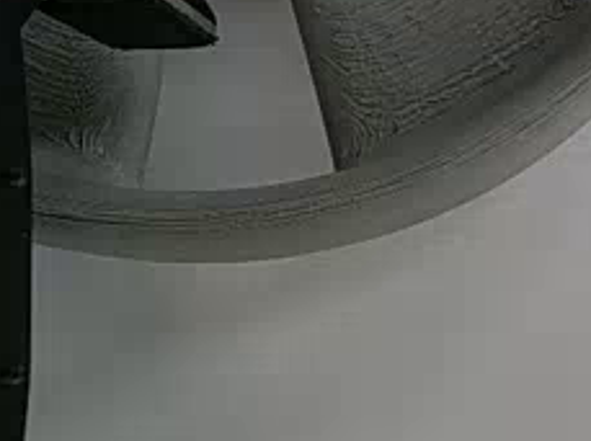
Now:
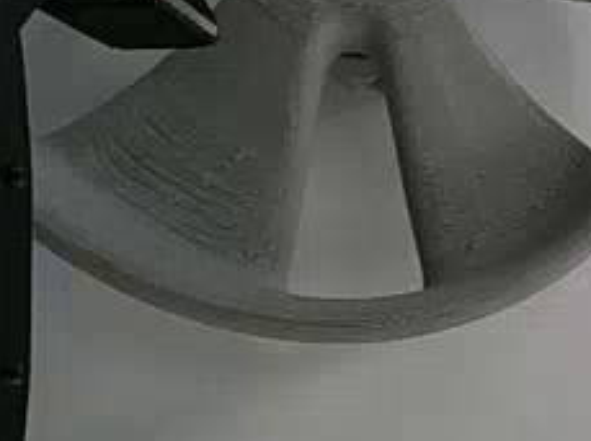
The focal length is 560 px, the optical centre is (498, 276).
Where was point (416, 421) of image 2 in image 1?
[377, 390]
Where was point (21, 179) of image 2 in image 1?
on the gripper
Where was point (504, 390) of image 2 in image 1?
[492, 351]
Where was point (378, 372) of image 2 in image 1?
[327, 327]
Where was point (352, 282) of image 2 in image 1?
hidden
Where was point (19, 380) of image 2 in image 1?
on the gripper
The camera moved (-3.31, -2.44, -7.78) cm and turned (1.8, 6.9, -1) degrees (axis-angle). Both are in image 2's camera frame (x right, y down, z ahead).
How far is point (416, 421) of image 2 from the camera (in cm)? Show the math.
In image 1: (377, 390)
Lens distortion: small
With the camera's turn undone = (377, 390) rotated by (-1.8, -6.9, 1) degrees = (301, 410)
Disparity in x = 301 - 416 = -115 px
Pixels from centre = 301 - 498 = -197 px
Depth = (focal length * move right - pixels from centre * move ahead) / disparity = (560 * (-3.31) - (-197) * (-7.78)) / (-115) = (-1853.6 - 1532.66) / (-115) = -3386.26 / (-115) = 29.4 cm
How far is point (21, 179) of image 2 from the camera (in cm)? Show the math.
In image 1: it moves with the camera, so can't triangulate
Depth ≈ 7.8 cm
